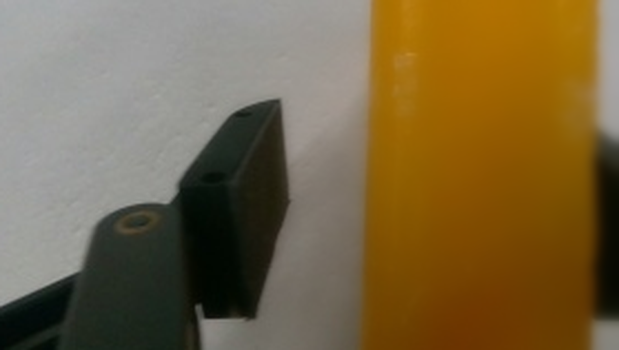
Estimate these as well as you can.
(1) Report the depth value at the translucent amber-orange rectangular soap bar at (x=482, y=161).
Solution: About 65 mm
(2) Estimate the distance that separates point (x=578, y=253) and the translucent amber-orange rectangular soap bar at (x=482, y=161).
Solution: About 21 mm
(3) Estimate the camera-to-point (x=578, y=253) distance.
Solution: About 68 mm
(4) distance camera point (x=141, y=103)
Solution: About 138 mm
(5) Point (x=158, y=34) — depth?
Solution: About 137 mm
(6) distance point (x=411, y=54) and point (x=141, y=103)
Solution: About 96 mm
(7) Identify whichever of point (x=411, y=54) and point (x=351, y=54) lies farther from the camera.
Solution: Point (x=351, y=54)
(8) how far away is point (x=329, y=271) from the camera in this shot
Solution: About 131 mm
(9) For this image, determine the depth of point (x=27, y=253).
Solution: About 145 mm
